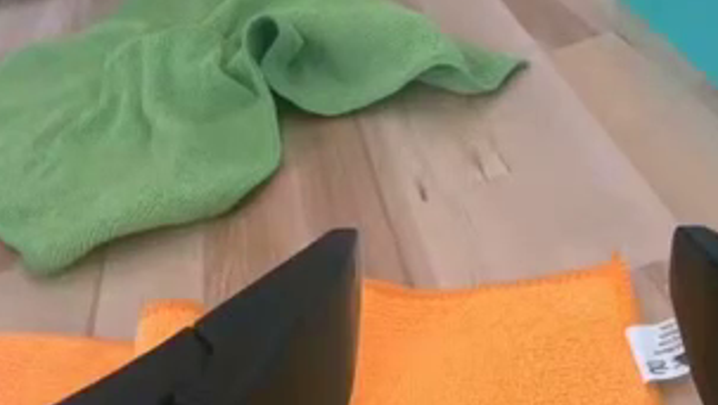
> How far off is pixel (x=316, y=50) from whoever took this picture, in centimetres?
39.7 centimetres
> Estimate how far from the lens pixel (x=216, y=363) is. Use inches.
2.7 inches
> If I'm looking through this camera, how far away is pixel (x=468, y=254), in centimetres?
28.6 centimetres
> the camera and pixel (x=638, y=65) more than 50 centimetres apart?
no
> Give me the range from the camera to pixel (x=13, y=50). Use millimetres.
574 millimetres
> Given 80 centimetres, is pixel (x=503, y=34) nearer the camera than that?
yes
